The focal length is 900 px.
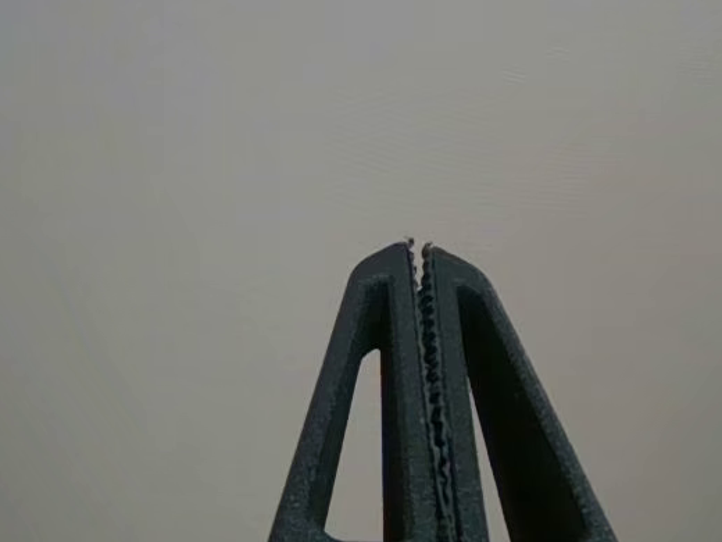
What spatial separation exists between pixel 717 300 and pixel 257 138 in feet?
1.07

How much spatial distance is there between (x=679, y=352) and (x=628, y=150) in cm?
17.3

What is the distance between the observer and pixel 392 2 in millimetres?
465

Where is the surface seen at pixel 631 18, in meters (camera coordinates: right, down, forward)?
(0.142, -0.132, 0.486)

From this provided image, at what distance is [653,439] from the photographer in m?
0.68

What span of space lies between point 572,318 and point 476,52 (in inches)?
7.99

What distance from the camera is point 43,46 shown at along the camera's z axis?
45.5 cm

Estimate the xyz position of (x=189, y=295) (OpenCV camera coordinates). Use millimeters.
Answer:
(-107, 16, 551)

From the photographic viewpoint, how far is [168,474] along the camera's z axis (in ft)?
2.09

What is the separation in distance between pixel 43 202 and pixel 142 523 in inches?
11.02

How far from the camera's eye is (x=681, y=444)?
0.69m

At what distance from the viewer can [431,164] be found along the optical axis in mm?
520

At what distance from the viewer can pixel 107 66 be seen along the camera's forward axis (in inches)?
18.29

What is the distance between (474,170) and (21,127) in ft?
0.83

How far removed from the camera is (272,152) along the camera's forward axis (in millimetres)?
504

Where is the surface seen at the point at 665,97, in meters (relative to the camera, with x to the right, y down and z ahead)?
(0.170, -0.096, 0.515)

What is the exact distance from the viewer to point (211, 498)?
2.151ft

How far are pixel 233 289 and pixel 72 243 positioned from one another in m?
0.10
